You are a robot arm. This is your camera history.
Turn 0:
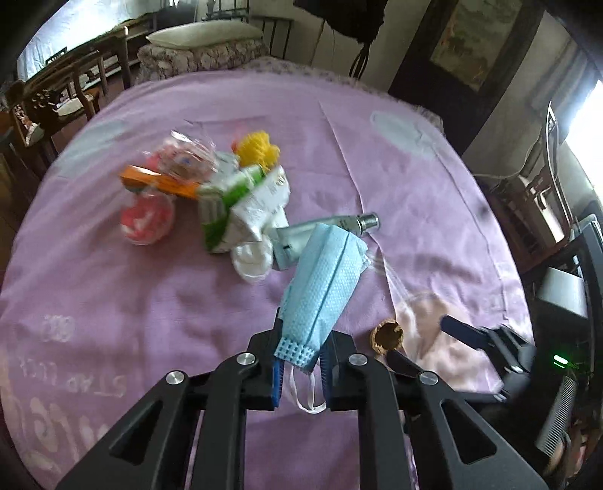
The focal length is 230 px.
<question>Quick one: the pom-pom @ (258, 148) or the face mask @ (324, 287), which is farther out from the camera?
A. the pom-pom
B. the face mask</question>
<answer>A</answer>
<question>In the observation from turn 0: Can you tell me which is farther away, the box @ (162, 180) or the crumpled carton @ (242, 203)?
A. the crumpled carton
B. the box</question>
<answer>B</answer>
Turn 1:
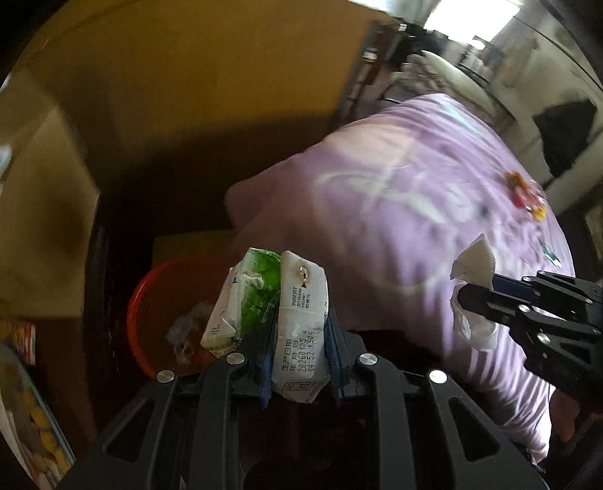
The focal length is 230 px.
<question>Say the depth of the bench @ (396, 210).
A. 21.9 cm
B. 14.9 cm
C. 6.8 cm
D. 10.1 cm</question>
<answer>A</answer>
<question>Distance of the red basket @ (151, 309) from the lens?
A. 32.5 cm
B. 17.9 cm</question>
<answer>A</answer>
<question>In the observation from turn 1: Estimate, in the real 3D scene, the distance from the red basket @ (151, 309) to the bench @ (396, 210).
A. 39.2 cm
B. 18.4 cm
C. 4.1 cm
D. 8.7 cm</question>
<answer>A</answer>
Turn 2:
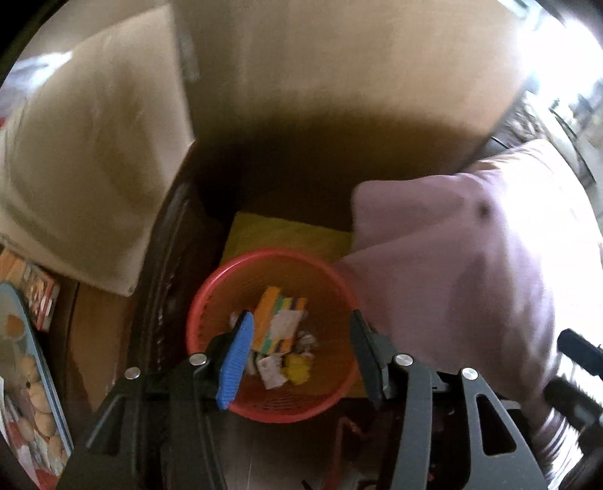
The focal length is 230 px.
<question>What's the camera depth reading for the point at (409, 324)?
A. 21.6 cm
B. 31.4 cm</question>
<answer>A</answer>
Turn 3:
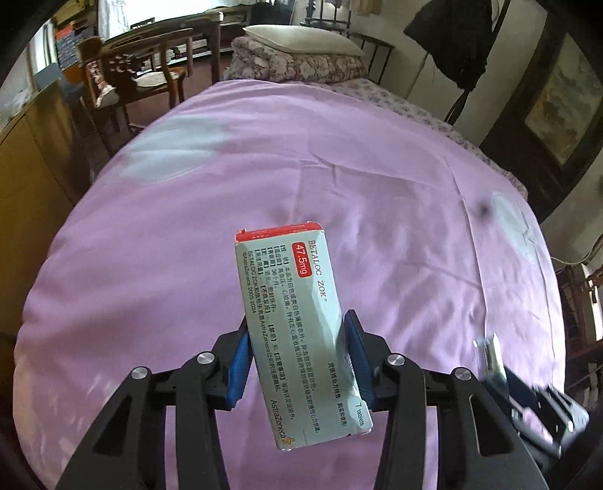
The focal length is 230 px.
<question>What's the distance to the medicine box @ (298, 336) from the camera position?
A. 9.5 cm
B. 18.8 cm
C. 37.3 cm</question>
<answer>A</answer>
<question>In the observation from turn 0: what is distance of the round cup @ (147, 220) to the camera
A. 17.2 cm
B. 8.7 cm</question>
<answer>A</answer>
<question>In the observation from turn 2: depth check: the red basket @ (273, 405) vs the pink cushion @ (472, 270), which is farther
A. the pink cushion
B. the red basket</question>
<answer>B</answer>
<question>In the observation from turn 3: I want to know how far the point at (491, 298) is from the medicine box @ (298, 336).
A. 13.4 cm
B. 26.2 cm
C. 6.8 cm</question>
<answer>B</answer>
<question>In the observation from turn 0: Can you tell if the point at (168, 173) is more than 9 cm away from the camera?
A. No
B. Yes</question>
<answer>B</answer>
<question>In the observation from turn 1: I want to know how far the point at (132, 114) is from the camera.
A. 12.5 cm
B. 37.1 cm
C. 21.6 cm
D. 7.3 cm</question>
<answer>C</answer>
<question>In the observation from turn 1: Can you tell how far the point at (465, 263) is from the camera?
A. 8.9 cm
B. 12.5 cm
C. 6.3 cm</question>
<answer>B</answer>
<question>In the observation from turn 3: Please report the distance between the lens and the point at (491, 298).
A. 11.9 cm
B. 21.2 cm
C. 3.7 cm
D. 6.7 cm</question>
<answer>B</answer>
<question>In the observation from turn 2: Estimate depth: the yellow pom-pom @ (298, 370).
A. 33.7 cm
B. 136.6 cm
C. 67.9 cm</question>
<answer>A</answer>
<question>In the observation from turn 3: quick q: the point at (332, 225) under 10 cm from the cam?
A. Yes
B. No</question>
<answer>B</answer>
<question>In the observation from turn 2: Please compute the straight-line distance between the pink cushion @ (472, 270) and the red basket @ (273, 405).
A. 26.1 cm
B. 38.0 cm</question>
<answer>A</answer>
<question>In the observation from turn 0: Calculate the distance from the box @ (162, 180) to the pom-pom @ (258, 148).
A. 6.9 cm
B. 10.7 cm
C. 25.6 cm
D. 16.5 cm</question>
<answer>B</answer>
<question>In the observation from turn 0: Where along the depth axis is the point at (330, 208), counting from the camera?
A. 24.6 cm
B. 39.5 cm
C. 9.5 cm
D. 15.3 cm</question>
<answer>A</answer>
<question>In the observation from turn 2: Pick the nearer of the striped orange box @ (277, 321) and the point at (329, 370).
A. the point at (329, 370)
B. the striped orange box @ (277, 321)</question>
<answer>A</answer>
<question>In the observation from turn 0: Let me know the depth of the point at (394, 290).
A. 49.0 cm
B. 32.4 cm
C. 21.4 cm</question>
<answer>C</answer>
